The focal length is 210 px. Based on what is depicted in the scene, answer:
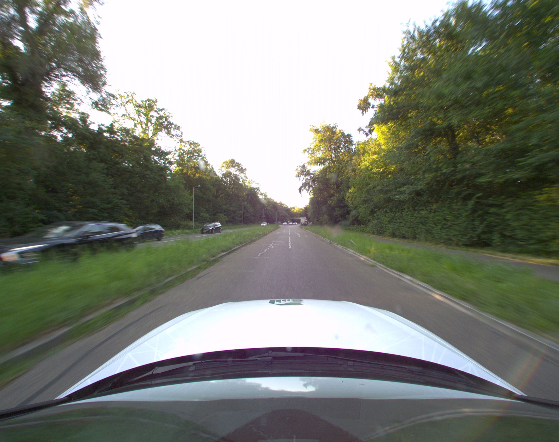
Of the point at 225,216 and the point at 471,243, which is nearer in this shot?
the point at 471,243

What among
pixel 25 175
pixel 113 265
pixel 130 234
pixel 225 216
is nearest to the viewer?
pixel 113 265

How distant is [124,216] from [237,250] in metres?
20.5

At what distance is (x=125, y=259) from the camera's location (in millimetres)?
5061

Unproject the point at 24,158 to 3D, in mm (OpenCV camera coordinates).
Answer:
(-16504, -3848, 13315)

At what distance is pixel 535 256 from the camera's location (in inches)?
287

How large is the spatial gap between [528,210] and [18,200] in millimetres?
29100

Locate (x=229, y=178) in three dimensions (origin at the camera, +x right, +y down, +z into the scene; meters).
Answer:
(-19.10, -14.28, 73.91)

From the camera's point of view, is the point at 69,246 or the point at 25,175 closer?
the point at 69,246

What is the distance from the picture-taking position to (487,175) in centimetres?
795

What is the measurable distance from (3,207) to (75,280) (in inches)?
696

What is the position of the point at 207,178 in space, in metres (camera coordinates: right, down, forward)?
(-18.17, -9.73, 50.23)

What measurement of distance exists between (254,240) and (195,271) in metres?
10.5

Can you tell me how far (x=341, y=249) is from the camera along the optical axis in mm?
11342

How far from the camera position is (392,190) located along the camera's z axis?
15.9m

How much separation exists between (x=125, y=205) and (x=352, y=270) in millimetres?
25230

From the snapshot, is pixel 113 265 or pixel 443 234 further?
pixel 443 234

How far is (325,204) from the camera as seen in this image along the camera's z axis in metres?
40.9

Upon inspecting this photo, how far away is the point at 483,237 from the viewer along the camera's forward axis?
9.34 meters

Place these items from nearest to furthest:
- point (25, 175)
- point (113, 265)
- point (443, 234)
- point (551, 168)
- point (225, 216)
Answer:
point (113, 265)
point (551, 168)
point (443, 234)
point (25, 175)
point (225, 216)

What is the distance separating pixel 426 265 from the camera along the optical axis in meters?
6.02

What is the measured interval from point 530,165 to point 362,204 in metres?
14.4

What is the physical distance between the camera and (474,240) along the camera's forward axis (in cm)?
978
